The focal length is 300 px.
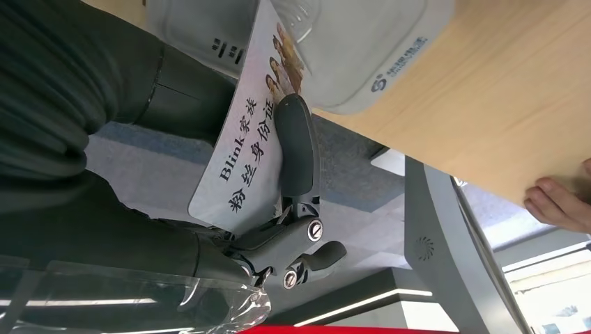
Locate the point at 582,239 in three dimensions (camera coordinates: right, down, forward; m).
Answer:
(2.452, 0.580, 2.530)

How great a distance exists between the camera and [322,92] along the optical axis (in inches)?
6.35

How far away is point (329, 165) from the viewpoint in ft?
5.009

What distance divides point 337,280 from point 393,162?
2.279 metres

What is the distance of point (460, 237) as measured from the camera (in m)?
1.173

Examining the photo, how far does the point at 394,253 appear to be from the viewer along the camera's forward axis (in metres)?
2.786

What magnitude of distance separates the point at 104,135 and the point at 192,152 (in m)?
0.356

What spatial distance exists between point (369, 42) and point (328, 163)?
1383 millimetres

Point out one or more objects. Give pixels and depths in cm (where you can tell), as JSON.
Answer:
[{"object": "white card reader", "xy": [349, 49], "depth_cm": 14.3}, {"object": "ID card", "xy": [247, 149]}, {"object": "wooden desk", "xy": [488, 104], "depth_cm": 22.3}]

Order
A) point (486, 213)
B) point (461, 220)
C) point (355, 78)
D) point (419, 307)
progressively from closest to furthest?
point (355, 78), point (461, 220), point (486, 213), point (419, 307)

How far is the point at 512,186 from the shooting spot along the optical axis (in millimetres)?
330

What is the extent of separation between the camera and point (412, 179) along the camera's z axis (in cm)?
128.8

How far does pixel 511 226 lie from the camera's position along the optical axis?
2.511 metres

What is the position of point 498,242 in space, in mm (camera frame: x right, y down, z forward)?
(1935, 680, 2818)

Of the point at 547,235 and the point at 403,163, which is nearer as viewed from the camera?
the point at 403,163

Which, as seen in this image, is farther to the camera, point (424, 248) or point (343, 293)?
point (343, 293)

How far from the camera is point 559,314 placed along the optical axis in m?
2.804

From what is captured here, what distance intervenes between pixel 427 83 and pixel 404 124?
3.8 cm
